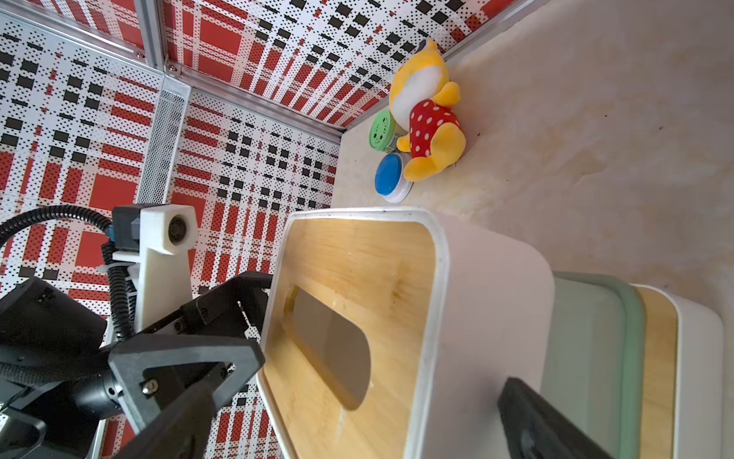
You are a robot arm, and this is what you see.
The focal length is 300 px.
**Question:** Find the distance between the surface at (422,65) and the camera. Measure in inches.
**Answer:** 17.1 inches or so.

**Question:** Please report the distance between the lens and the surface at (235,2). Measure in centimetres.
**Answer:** About 48.7 centimetres from the camera.

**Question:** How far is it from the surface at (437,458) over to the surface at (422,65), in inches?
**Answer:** Looks like 17.8 inches.

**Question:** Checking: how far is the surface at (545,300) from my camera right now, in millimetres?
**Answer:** Roughly 107 millimetres from the viewpoint.

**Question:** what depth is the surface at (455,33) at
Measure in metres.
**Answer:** It's about 0.524 metres away.

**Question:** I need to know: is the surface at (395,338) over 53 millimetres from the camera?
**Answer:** Yes.

